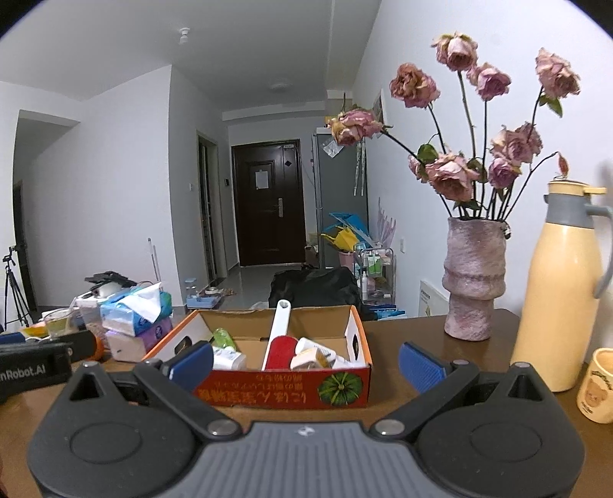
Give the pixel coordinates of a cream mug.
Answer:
(598,385)

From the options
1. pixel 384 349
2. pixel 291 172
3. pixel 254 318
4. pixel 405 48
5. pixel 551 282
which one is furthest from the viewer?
pixel 291 172

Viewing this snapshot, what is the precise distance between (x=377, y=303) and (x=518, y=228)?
4.826 ft

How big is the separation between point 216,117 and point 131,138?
180.7cm

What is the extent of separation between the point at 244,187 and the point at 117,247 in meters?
2.524

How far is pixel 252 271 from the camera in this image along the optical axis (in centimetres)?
443.8

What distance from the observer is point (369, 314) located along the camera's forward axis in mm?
1381

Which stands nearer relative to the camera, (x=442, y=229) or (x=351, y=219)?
(x=442, y=229)

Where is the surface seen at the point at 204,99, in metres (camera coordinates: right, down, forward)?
(-1.423, -2.451, 3.191)

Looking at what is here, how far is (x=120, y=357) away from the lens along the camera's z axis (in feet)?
1.551

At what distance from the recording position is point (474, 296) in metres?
0.460

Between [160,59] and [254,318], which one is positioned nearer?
[254,318]

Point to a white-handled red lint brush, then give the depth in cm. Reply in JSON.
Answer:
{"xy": [279, 345], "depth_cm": 44.3}

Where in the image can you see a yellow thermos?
(561, 291)

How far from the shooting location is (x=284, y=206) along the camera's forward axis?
4645mm

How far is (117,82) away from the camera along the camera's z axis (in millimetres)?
2089

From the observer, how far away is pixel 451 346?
49.0 centimetres

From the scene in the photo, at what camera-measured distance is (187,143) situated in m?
2.814

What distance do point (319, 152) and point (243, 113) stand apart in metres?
2.142

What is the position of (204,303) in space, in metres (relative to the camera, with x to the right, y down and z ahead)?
(-1.056, 0.275, 2.785)
